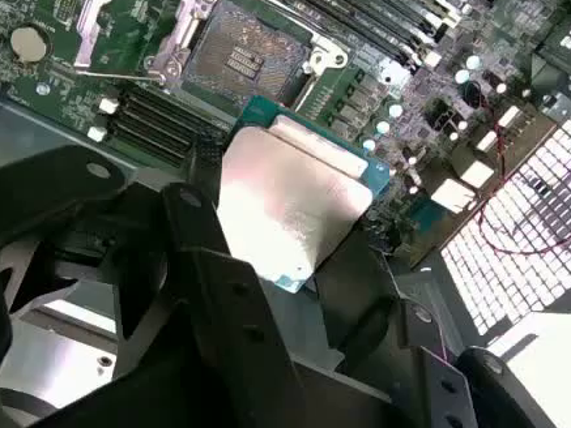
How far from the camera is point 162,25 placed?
0.957ft

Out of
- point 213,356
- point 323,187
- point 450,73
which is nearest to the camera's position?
point 213,356

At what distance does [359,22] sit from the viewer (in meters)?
0.296

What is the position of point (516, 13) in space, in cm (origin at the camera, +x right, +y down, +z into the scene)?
(12.7, -11.0, 30.1)

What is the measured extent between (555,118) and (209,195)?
0.824 ft

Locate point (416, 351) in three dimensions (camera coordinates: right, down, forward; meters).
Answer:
(0.025, 0.026, 0.100)

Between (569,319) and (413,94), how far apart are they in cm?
15.8

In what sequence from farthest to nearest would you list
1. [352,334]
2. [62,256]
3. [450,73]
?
[450,73]
[352,334]
[62,256]

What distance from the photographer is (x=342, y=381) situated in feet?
0.290

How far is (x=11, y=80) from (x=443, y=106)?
262 mm

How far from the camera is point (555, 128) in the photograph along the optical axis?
0.301 meters

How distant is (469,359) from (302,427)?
61 millimetres

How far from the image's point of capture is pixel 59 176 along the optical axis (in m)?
0.094

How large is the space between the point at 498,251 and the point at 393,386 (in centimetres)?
22.3

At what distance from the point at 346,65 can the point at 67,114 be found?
17.3cm

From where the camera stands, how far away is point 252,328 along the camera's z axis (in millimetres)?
78

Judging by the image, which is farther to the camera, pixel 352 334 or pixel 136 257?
pixel 352 334

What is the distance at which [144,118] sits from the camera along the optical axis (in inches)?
12.45

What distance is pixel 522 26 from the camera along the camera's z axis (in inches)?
12.04

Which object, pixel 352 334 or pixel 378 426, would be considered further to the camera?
pixel 352 334

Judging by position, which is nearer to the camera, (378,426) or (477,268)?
(378,426)

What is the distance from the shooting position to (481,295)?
0.292 m

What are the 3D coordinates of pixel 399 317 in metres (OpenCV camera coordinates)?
(0.025, 0.023, 0.115)
